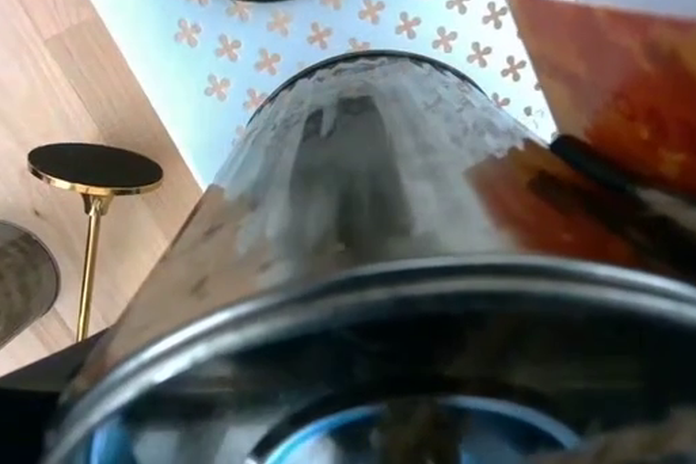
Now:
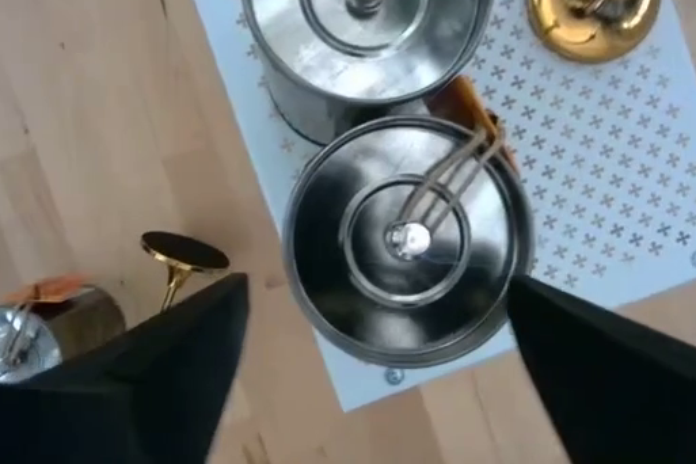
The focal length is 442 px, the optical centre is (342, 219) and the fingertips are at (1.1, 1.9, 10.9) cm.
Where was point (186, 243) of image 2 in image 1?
[98, 153]
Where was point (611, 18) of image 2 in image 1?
out of view
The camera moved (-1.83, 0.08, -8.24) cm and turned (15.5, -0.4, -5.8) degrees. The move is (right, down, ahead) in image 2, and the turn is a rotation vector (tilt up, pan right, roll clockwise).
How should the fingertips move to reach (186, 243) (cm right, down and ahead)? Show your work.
In image 1: (98, 153)
Lens distortion: small
Without the rotation = (98, 153) rotated by (-15.5, 0.4, 5.8) degrees = (106, 249)
Parallax in x = 106 - 186 = -80 px
Pixels from centre = 106 - 342 = -236 px
Depth = (focal length · move right - pixels from centre · move ahead) / parallax = (442 · (-1.83) - (-236) · (-8.24)) / (-80) = (-808.86 - 1944.64) / (-80) = -2753.5 / (-80) = 34.4 cm
Right of the camera = (x - centre x) · depth / focal length = (186 - 342) · 34.4 / 442 = -12.1 cm
Down from the camera = (y - centre y) · depth / focal length = (243 - 219) · 34.4 / 442 = 1.9 cm
Offset = (right, down, depth) - fingertips = (-12.1, 1.9, 34.4) - (1.1, 1.9, 10.9) = (-13.2, 0.0, 23.5) cm
Between the fingers? no
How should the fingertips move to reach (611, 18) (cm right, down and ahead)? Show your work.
In image 1: out of view, so can't triangulate
Estimated depth ≈ 21.5 cm
Right of the camera ≈ 13.3 cm
Down from the camera ≈ -9.9 cm
Offset = (right, down, depth) - fingertips = (13.3, -9.9, 21.5) - (1.1, 1.9, 10.9) = (12.2, -11.8, 10.6) cm
Between the fingers? no
